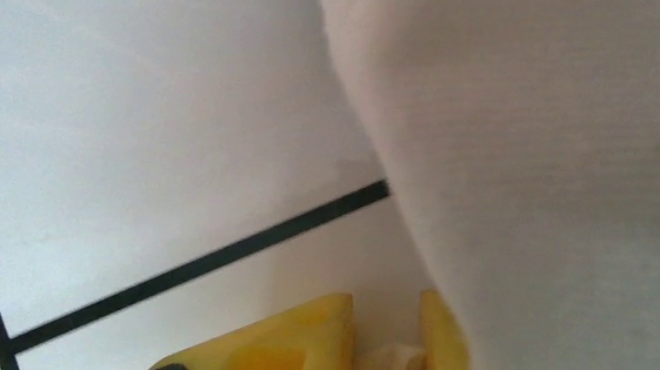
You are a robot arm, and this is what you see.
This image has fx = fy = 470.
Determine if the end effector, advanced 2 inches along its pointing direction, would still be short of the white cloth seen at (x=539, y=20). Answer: no
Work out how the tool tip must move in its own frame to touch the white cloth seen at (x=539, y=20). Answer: You'd move 0.030 metres right, 0.054 metres up and 0.024 metres forward.
